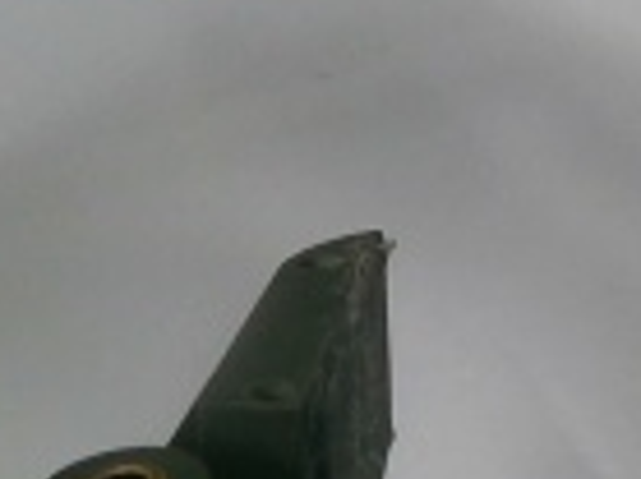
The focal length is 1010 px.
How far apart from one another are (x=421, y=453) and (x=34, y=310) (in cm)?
9.7

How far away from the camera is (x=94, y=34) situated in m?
0.289

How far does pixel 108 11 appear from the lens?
0.295 m

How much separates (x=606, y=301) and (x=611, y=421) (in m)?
0.026

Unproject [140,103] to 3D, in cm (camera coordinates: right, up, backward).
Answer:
(-4.3, 3.4, -26.6)

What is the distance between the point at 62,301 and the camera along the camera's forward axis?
0.757ft

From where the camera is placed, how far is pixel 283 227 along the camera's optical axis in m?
0.223

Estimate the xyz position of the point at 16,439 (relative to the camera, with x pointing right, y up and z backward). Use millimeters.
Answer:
(-58, -39, -210)

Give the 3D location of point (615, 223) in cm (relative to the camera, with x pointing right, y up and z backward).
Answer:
(5.9, 0.3, -19.4)

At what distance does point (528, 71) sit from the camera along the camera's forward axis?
0.230 metres

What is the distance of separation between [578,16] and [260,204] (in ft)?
0.288

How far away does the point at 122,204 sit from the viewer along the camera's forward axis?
24.4 centimetres

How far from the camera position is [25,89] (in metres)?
0.283

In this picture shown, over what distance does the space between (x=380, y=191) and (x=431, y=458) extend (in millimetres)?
67

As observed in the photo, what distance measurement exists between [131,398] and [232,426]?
0.138m

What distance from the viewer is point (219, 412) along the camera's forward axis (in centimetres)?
7.4

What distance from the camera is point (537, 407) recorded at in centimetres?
17.5
